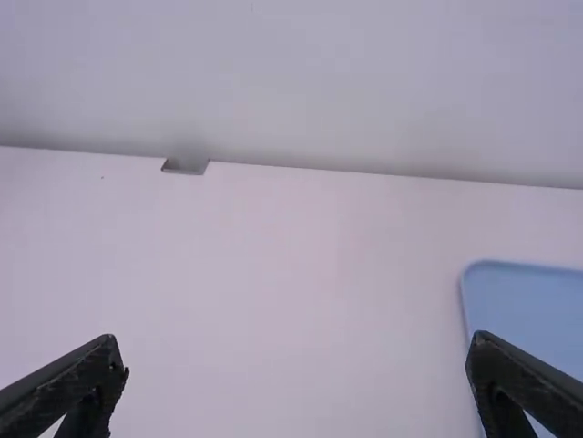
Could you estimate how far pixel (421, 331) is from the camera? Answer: 341 millimeters, roughly.
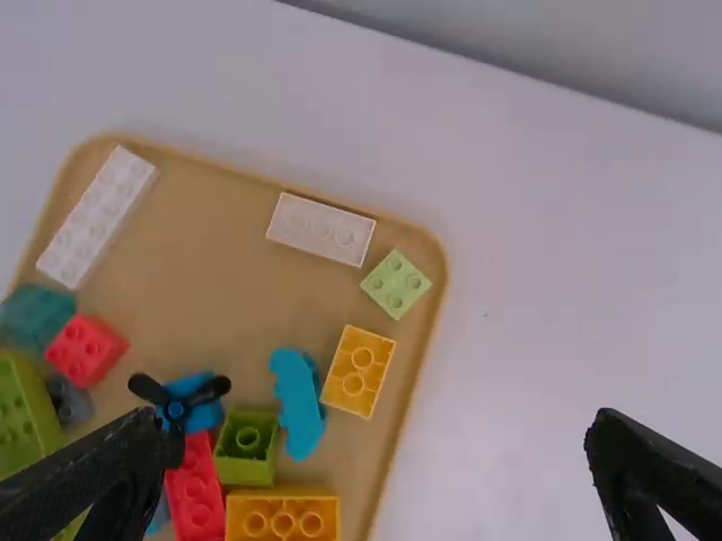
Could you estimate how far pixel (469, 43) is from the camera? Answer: 325 millimeters, roughly.
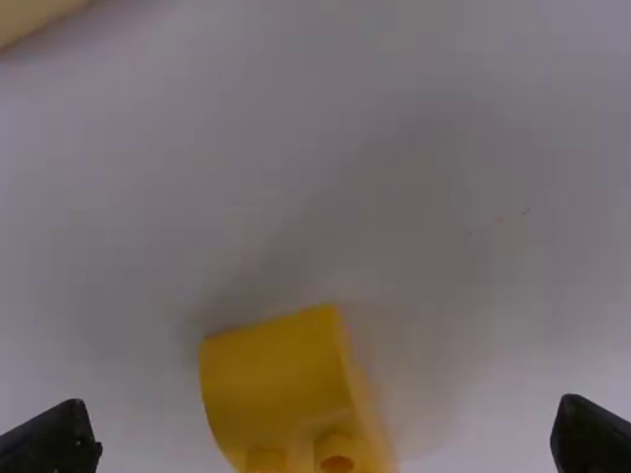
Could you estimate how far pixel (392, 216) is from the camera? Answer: 92 millimeters, roughly.
